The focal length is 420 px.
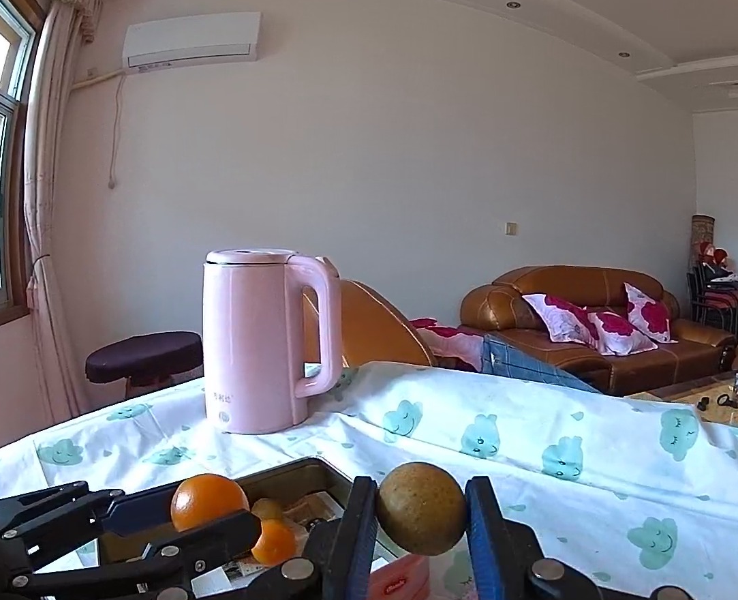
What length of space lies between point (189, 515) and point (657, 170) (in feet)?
14.338

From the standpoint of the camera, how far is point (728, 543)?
0.201 meters

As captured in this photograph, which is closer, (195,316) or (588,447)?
(588,447)

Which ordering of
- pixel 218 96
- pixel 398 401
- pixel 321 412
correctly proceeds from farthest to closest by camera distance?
pixel 218 96 → pixel 321 412 → pixel 398 401

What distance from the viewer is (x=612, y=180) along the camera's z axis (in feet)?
9.933

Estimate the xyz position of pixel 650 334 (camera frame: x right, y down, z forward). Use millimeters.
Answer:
(1922, 160, 2411)

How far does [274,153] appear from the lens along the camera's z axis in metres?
2.291

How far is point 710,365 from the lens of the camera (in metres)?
2.239

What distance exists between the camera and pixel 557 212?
2.875 meters

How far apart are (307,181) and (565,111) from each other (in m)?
2.097

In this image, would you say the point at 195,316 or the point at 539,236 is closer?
the point at 195,316

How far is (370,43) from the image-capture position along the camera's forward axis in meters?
2.379

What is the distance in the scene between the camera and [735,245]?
2.985 meters

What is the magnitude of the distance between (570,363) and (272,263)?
1765 mm

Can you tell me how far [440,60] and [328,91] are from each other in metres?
0.817

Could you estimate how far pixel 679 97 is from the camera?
120.37 inches

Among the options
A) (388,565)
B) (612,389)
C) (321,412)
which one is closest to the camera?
(388,565)

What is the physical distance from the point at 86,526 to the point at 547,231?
3.139 m

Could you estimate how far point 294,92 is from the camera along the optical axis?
2.283m

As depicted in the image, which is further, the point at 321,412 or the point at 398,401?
the point at 321,412

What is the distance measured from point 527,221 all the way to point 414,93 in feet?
3.894

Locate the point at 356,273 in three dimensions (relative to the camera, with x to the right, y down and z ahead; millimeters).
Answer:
(-73, -160, 2485)

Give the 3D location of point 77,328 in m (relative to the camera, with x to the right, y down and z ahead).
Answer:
(-1.686, 0.068, 1.988)
